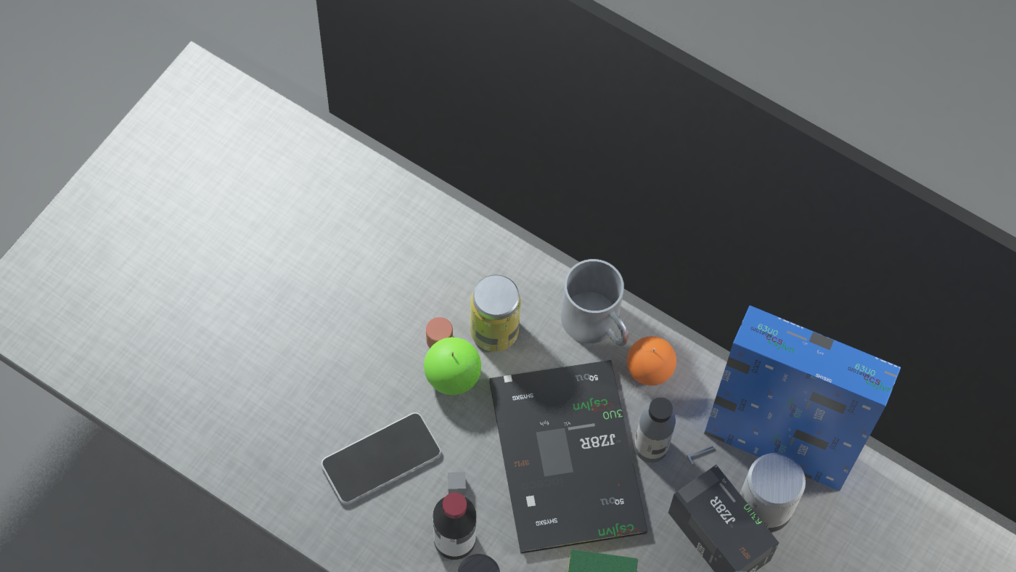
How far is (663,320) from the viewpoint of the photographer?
3356 mm

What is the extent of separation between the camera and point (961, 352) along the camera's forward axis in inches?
112.91

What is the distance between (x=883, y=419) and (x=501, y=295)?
93.5 centimetres

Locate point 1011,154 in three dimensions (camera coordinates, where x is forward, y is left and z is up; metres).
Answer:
(3.517, -0.925, 0.241)

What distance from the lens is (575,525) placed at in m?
2.514

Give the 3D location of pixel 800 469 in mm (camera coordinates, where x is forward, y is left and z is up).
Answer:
(2451, -374, -235)

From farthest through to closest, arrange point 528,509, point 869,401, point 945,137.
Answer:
point 945,137 > point 528,509 > point 869,401

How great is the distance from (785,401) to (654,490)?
256mm

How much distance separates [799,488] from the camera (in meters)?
2.439

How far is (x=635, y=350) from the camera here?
257.9cm

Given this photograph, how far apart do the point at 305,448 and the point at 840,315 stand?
3.012ft

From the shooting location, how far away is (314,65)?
3564mm

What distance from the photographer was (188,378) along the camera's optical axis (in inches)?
102.49

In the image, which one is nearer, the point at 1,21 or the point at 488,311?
the point at 488,311

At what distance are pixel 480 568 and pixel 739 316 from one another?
98.9 cm

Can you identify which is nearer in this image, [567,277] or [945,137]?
[567,277]

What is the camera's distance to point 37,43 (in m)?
3.570

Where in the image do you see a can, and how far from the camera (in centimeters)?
(773, 488), 243.8 centimeters
